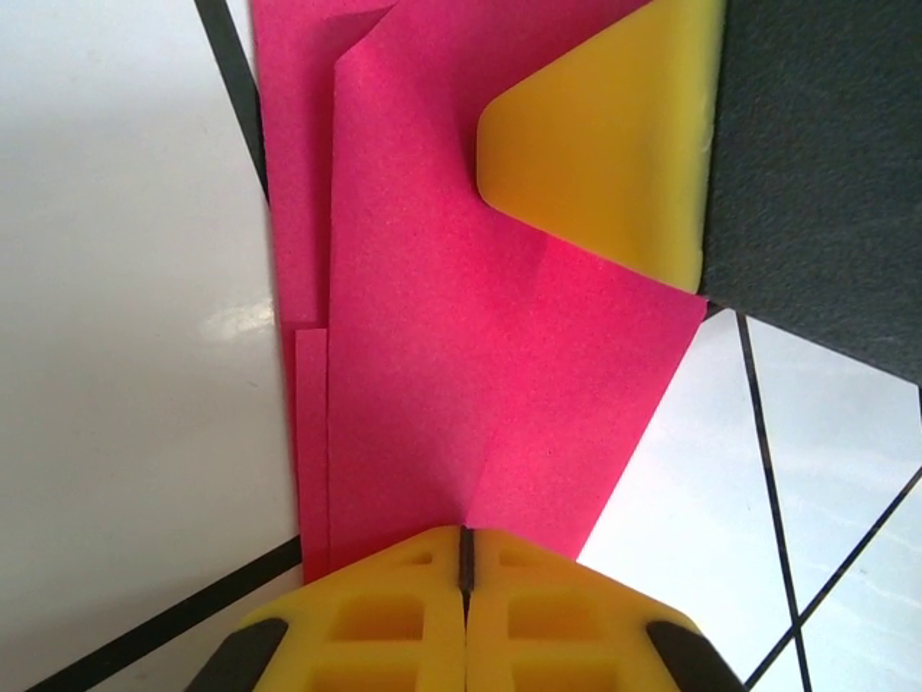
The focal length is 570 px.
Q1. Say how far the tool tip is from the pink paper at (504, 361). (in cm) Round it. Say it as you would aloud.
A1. three centimetres

